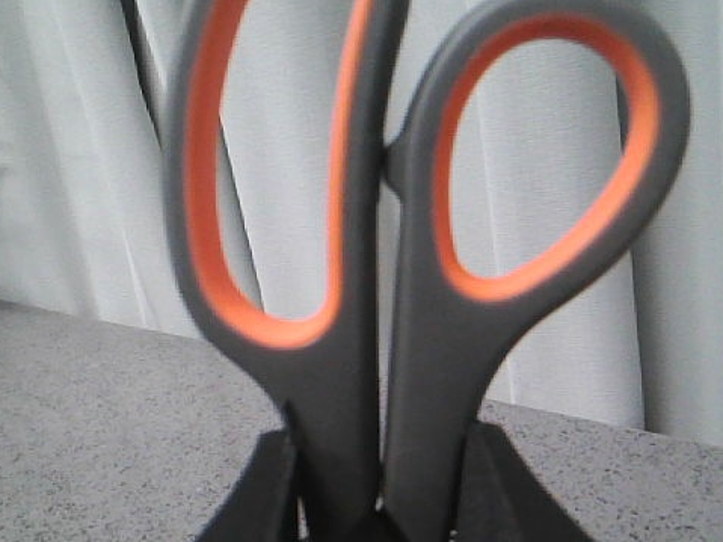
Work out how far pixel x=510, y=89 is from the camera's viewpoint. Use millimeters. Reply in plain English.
The distance from the camera to pixel x=510, y=89 is 359 mm.
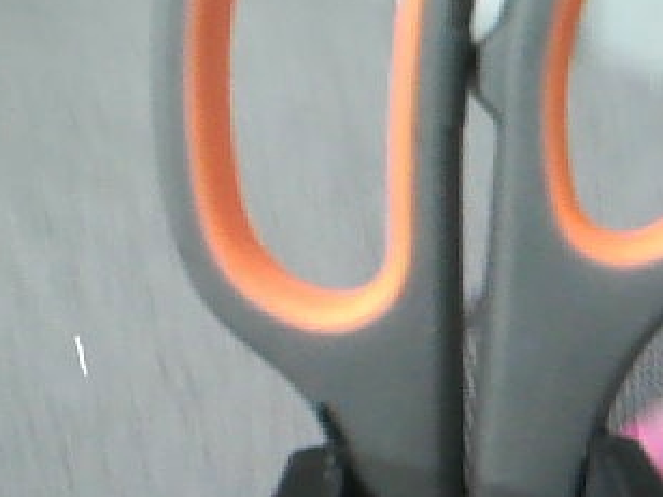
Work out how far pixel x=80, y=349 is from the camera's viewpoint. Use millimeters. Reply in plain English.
The distance from the camera to pixel x=80, y=349 is 432 mm.
